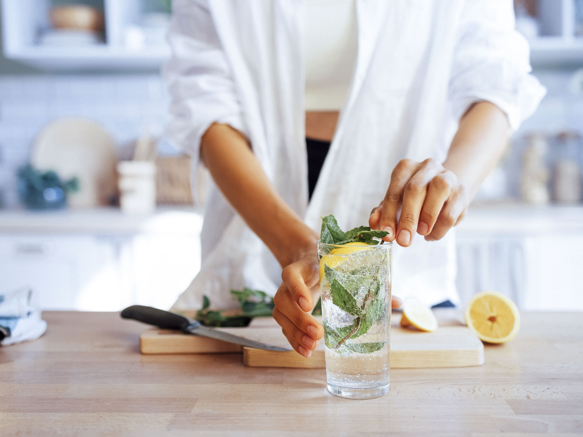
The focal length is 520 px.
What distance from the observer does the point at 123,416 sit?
23.9 inches

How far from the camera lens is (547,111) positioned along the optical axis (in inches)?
107

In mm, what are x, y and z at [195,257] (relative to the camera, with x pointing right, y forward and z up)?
(-416, 2223, -167)

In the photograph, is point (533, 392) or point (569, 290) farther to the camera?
point (569, 290)

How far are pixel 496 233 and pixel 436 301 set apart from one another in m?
1.15

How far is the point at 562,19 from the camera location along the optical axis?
2355 millimetres

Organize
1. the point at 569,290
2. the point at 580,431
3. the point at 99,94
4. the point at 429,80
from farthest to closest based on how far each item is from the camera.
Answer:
1. the point at 99,94
2. the point at 569,290
3. the point at 429,80
4. the point at 580,431

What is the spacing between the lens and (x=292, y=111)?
3.62 feet

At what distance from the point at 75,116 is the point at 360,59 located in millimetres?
2156

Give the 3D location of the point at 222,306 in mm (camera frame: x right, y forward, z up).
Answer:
(-145, 1089, -187)

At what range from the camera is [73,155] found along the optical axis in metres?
2.69

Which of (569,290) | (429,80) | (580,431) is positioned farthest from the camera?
(569,290)

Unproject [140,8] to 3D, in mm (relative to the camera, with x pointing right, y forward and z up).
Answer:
(-795, 2693, 1107)

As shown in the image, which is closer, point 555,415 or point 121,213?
point 555,415

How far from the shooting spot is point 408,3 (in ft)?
3.47

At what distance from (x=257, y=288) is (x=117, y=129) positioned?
6.60ft

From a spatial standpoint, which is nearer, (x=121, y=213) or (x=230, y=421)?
(x=230, y=421)

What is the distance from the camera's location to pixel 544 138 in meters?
2.64

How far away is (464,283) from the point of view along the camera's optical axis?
2.16m

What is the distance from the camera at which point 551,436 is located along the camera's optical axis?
0.55 meters

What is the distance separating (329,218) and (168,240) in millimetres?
1682

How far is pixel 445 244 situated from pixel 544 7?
1967mm

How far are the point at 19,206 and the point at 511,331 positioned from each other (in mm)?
2708
